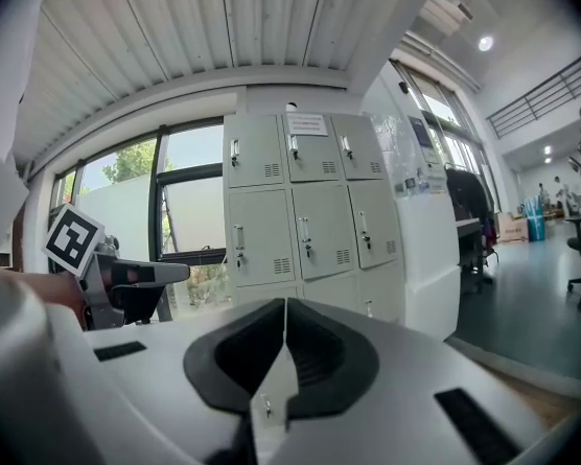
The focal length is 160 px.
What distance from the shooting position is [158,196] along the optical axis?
1.304 metres

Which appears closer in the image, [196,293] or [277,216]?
[277,216]

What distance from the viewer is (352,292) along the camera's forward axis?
724mm

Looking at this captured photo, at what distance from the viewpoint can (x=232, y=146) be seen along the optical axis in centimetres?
70.3

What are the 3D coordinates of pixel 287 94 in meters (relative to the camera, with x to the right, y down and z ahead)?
(-0.016, -1.388, 1.267)

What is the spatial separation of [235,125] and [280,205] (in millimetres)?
510

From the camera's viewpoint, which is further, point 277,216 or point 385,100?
point 385,100

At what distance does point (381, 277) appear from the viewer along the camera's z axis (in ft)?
2.459

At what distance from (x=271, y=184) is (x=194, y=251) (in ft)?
3.474

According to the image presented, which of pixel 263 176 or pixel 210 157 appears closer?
pixel 263 176

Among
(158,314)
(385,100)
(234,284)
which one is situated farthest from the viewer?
(385,100)

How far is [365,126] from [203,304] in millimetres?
2040

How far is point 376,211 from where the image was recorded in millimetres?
770

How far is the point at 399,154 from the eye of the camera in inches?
34.05

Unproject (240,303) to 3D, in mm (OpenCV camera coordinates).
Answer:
(-218, 319, 658)

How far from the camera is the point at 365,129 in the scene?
31.98 inches

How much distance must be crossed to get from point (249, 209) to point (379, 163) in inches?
30.47

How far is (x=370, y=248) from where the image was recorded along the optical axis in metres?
0.699

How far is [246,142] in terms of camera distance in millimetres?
713

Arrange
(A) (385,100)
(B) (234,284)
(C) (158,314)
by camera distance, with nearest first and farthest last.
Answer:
(B) (234,284), (C) (158,314), (A) (385,100)

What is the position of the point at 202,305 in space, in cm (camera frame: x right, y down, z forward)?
(-89.6, 76.4, 142.6)

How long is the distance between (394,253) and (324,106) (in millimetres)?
1502

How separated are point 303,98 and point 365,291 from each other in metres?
1.742
